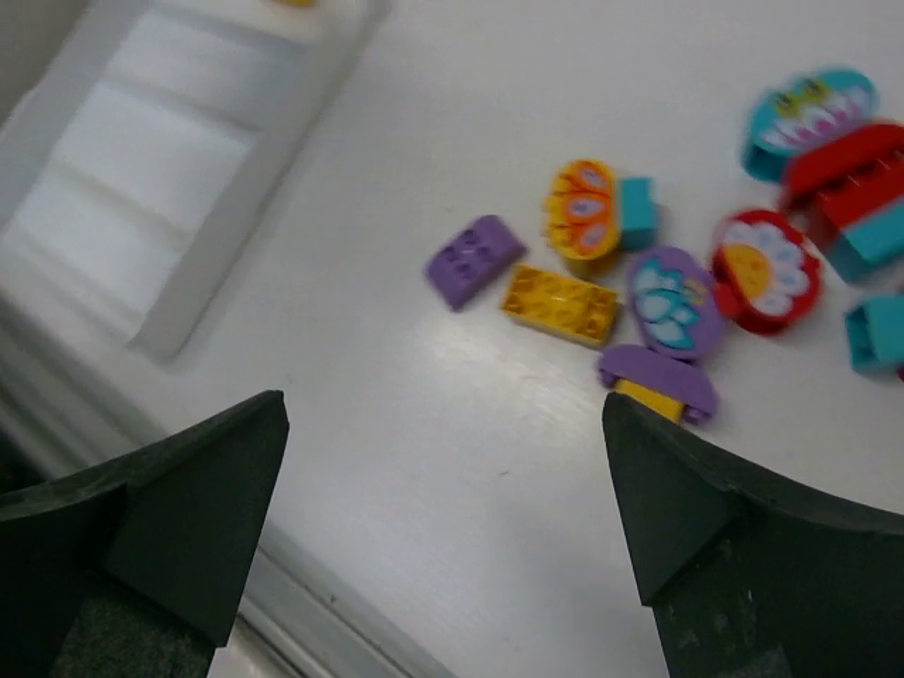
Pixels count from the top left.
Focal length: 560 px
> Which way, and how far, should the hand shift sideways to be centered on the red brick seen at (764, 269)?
15.7 cm to the right.
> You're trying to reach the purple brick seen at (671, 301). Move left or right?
Right.
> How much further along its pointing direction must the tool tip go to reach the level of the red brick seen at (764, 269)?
Around 12.4 cm.
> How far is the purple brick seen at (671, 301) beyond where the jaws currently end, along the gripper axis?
Around 11.8 cm.
